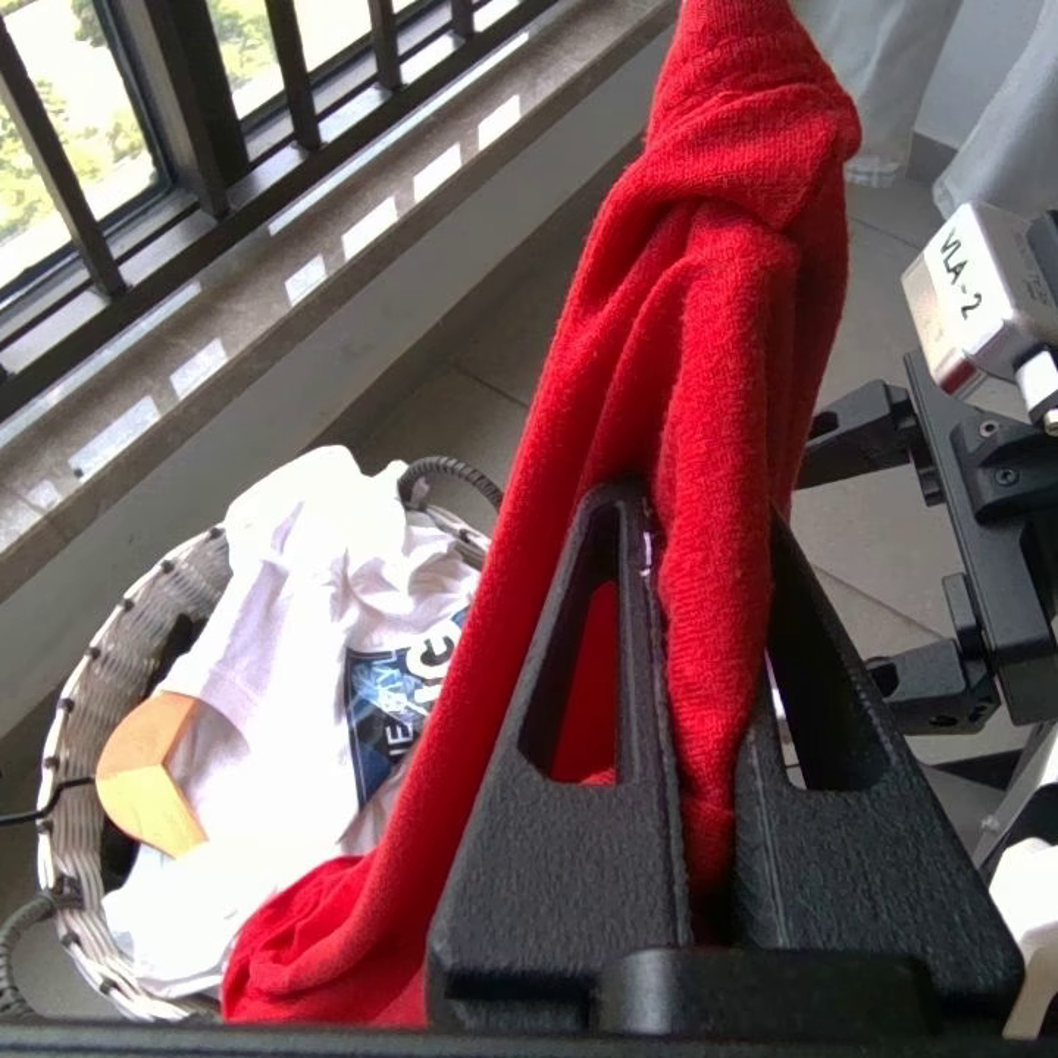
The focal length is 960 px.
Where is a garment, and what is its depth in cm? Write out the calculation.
Pixel: (310, 670)
Edges: (180, 994), (385, 470)
Apparent size = √((385 - 180)² + (994 - 470)²) = 563 px
True size ≈ 37.5 cm
Depth = focal length × true size / apparent size = 960 × 37.5 / 563 = 63.9 cm
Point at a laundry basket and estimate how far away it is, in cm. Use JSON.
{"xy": [172, 597], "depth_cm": 72.0}
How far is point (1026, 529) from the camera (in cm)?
25.2
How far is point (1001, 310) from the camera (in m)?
0.191
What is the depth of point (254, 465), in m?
1.015
